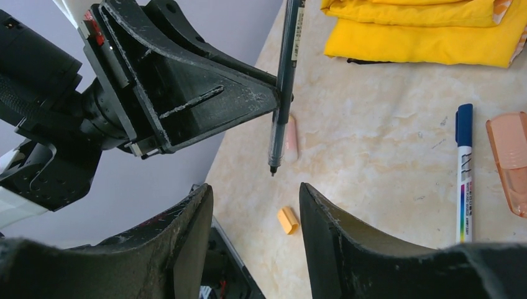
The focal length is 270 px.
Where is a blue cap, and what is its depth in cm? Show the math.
Position in the image: (463, 114)
Opposite edges: (464, 104), (464, 145)
Apparent size = 145 − 104 = 41 px
Real size ≈ 3.9 cm
Depth = focal length × real size ÷ apparent size = 270 × 3.9 ÷ 41 = 25.7 cm
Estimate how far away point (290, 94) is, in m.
0.152
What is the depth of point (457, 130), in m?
0.252
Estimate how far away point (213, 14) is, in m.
0.664
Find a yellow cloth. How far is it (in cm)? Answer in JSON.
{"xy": [372, 42], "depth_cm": 34.2}
